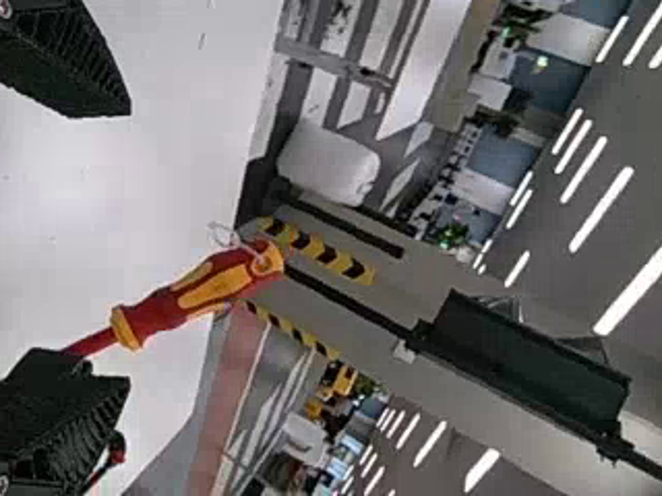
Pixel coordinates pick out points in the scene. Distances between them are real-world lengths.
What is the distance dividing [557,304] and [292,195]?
423.1 cm

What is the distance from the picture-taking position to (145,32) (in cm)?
34.7

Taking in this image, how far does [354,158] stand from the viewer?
8.260 ft

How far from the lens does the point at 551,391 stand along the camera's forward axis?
176.1cm

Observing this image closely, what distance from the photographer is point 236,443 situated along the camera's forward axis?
5.767 m

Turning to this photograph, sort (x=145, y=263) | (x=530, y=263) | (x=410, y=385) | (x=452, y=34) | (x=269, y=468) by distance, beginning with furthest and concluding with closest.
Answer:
(x=269, y=468) > (x=530, y=263) > (x=410, y=385) > (x=452, y=34) > (x=145, y=263)

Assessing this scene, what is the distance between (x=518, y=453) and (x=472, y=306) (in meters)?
1.411

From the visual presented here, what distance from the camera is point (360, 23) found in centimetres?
271.9

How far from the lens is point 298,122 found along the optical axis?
259.6 cm

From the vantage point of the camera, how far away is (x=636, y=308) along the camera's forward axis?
12.575ft

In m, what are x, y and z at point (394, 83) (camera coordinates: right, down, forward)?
(0.166, -0.441, 1.212)

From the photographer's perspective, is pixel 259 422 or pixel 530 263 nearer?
pixel 259 422

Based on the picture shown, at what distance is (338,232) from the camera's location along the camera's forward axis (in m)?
2.849

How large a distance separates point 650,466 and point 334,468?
9.600m

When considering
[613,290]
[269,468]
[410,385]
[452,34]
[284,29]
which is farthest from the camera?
[269,468]

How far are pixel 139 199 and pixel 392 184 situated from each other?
6.896m

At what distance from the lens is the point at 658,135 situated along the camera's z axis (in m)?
5.491

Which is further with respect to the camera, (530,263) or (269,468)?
(269,468)

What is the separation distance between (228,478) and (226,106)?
680.1cm

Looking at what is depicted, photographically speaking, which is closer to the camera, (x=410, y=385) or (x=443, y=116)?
(x=410, y=385)

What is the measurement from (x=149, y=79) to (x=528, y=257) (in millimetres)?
8737

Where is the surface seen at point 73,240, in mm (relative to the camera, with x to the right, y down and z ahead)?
(-230, -6, 383)

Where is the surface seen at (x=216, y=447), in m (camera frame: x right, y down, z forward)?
(-1.269, 2.200, 4.848)
